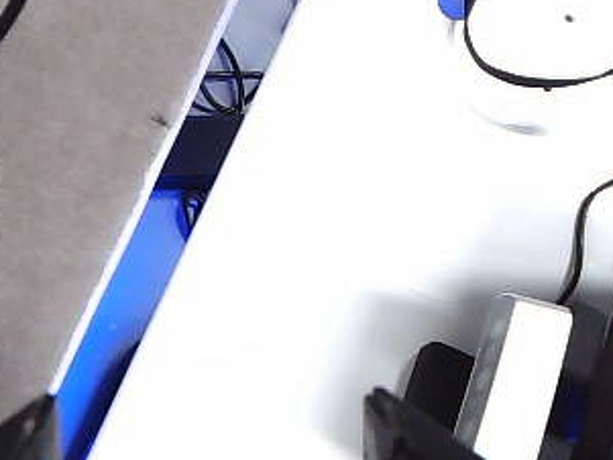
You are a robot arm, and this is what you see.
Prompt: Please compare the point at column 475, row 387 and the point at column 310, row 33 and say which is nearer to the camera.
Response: the point at column 475, row 387

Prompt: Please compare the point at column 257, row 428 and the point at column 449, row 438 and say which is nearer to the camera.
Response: the point at column 449, row 438

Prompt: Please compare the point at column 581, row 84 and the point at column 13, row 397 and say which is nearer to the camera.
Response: the point at column 13, row 397

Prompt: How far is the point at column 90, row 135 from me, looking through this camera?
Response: around 44.0 cm

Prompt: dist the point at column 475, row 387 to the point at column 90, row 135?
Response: around 21.2 cm

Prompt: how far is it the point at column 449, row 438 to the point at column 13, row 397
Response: around 31.1 cm

